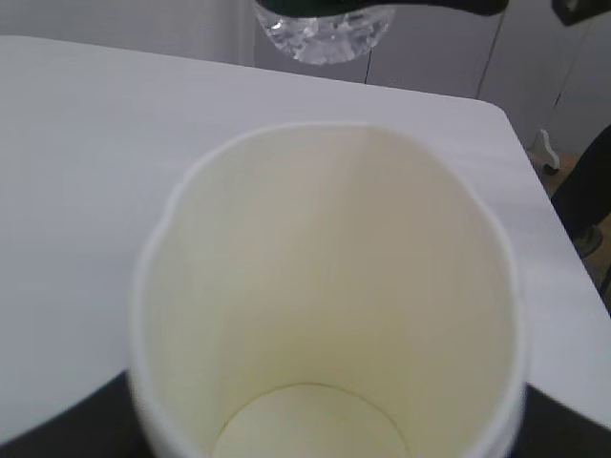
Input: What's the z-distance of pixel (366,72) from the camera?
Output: The camera is 1.477 m from pixel (366,72).
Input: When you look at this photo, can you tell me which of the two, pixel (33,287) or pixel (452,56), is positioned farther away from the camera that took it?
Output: It's pixel (452,56).
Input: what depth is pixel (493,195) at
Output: Pixel (493,195) sits about 0.349 m away.
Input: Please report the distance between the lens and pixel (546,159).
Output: Approximately 1.703 m.
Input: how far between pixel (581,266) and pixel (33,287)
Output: Estimated: 0.310 m.
